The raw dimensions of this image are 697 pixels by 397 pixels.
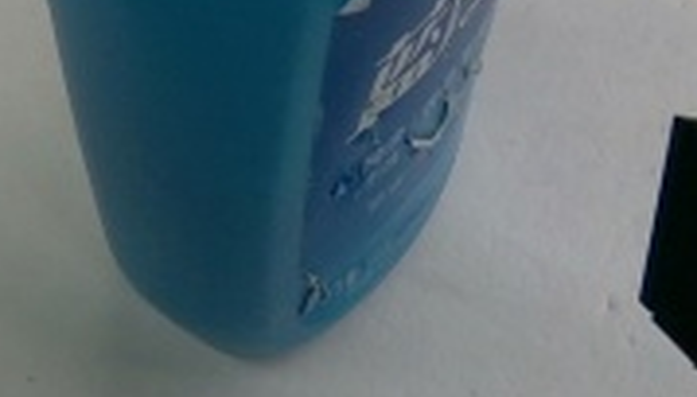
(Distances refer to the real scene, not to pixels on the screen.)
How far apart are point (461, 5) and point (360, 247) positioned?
0.144 feet

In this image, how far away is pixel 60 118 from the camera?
0.582 ft

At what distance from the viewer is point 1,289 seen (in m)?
0.157

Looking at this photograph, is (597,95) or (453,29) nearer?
(453,29)

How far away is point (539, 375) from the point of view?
16.3 centimetres

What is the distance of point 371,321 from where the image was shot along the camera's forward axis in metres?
0.164

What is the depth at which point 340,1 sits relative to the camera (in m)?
0.083

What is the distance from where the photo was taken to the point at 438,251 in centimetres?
17.3

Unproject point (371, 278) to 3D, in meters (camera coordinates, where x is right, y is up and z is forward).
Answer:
(0.003, -0.014, 0.156)

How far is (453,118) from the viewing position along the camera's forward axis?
0.147 metres

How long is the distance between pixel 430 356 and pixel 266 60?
0.089 metres

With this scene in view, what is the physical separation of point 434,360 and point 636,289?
4.1cm

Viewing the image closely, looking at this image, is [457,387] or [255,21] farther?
[457,387]

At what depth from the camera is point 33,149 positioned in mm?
173

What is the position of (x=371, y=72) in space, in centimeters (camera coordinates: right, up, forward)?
(0.2, 1.4, 9.6)

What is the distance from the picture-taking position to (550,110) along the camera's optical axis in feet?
0.633

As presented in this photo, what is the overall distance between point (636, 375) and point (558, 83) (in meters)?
0.064

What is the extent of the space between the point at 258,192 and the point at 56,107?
0.092 metres

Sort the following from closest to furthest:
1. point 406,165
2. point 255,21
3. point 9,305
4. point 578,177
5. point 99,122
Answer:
point 255,21
point 99,122
point 406,165
point 9,305
point 578,177

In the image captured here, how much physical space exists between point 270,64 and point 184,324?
0.242 feet

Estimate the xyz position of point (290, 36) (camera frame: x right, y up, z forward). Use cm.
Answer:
(-0.6, 1.6, 8.5)

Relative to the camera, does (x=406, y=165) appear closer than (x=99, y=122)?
No

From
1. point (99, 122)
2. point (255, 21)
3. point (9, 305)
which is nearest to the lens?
point (255, 21)
